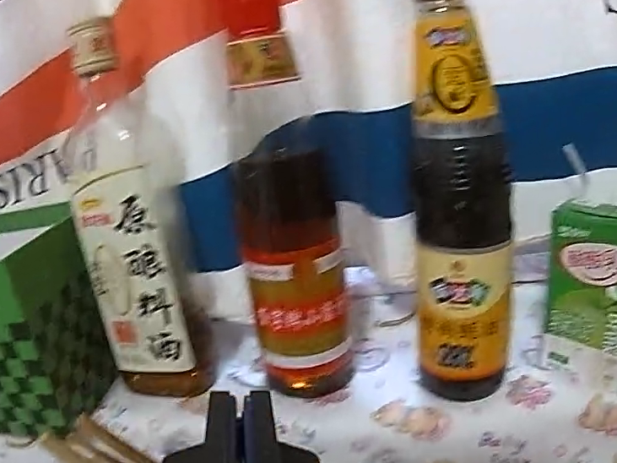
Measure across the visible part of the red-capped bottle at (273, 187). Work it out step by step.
True size ≈ 5.5 cm
Endpoints: (235, 193), (328, 179)
Size in pixels = sqrt((328 - 235)^2 + (193 - 179)^2) = 94 px
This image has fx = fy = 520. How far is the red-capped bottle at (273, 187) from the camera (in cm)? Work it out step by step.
Distance = focal length * true size / size in pixels = 520 * 5.5 / 94 = 30.4 cm
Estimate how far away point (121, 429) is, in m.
0.334
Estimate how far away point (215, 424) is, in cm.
10.7
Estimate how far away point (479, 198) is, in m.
0.243
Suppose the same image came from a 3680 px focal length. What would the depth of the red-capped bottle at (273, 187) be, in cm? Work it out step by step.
Distance = focal length * true size / size in pixels = 3680 * 5.5 / 94 = 215.3 cm
